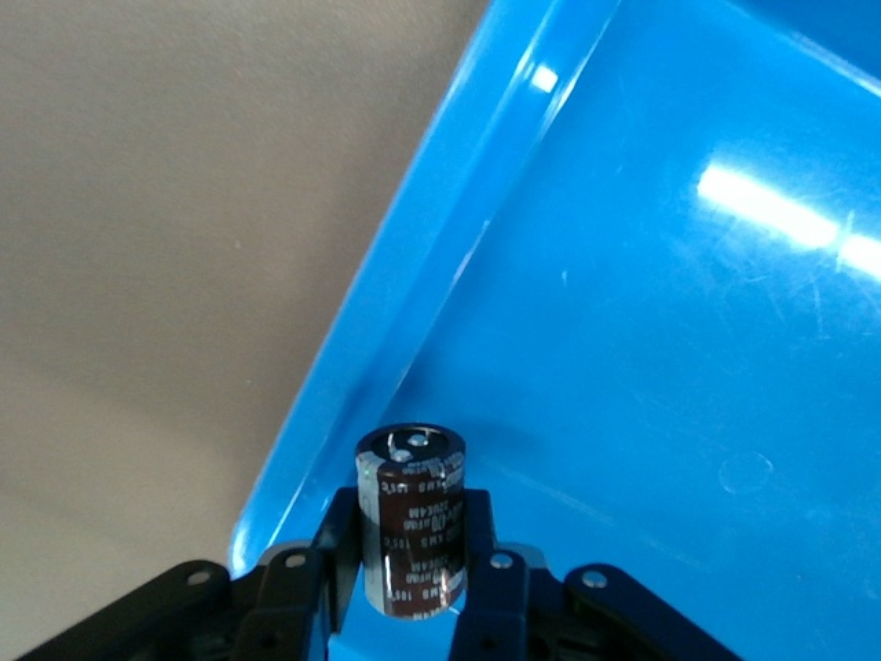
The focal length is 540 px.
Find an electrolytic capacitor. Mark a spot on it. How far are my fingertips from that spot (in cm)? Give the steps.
Where the fingertips would meet: at (411, 538), depth ≈ 16.4 cm
Electrolytic capacitor: at (410, 521), depth ≈ 13.8 cm
Ahead = object depth - fingertip depth = 13.8 - 16.4 = -2.6 cm
Right of the fingertips ≈ 0.2 cm
Down from the fingertips ≈ -1.4 cm
Straight-line distance = √(ahead² + right² + down²) = √((-2.6)² + 0.2² + (-1.4)²) = 3.0 cm
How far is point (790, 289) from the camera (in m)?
0.152
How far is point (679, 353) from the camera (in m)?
0.162
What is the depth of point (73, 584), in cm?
24.0
